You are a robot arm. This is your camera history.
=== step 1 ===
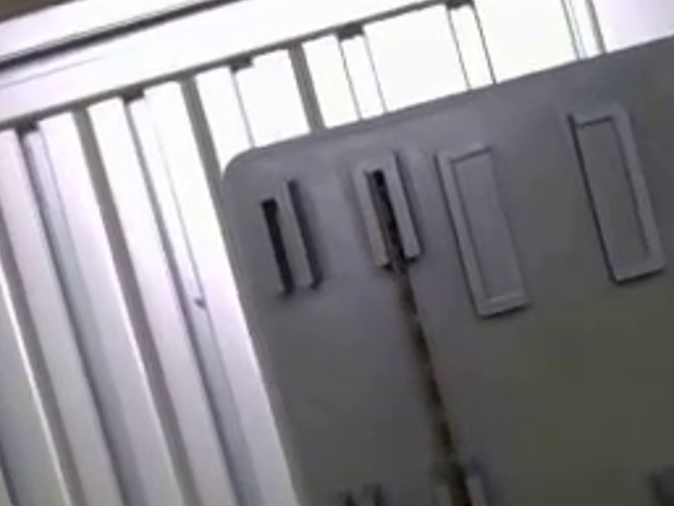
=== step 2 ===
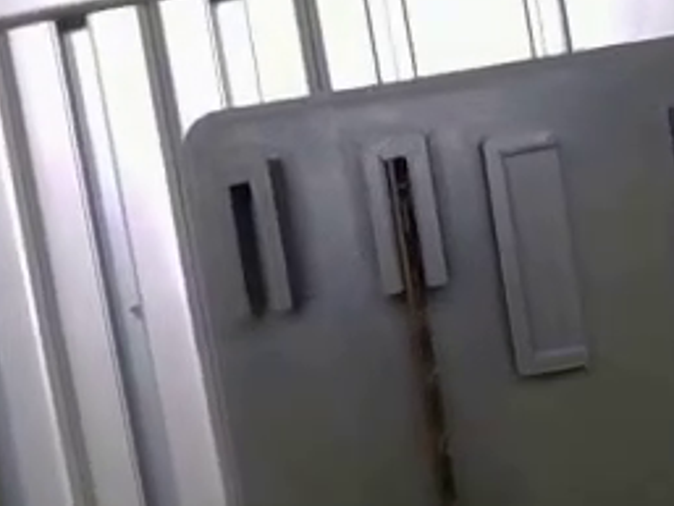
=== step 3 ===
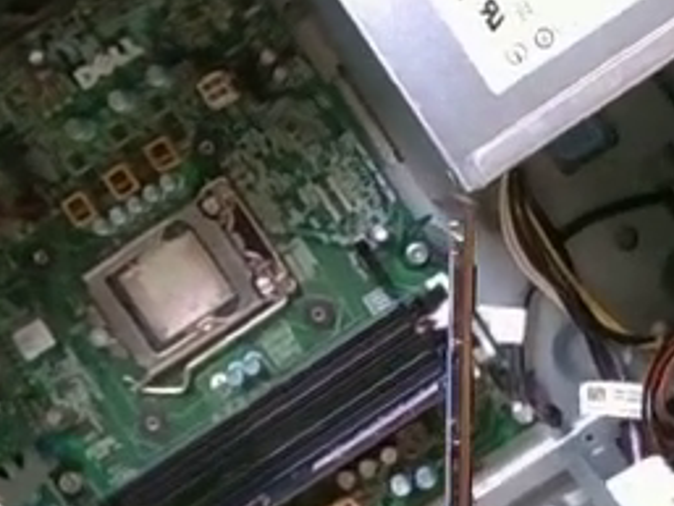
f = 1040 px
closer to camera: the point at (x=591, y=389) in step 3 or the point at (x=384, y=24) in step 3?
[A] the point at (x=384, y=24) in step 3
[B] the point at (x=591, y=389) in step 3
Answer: [A]
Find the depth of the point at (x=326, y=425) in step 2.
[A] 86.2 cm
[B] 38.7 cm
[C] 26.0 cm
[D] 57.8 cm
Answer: [C]
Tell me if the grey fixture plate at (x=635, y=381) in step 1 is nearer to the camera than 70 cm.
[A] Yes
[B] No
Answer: [A]
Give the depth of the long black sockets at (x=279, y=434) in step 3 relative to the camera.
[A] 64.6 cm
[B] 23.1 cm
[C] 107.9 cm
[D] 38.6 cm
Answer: [D]
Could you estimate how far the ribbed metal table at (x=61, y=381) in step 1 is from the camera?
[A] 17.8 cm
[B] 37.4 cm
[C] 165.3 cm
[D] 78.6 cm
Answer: [B]
